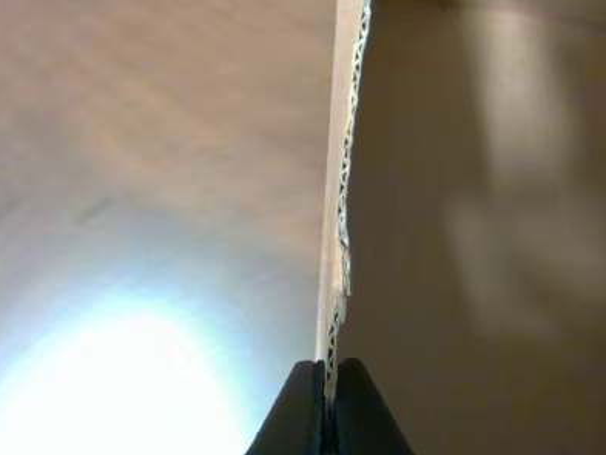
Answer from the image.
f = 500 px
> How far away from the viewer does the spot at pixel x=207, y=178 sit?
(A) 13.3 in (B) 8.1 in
B
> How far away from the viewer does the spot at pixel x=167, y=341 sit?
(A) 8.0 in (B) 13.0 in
A
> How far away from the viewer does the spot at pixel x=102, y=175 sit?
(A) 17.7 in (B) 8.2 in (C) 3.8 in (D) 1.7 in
B
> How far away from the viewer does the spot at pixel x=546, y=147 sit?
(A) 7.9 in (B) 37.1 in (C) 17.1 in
A
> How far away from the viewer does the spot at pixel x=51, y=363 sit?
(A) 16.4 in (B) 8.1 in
B
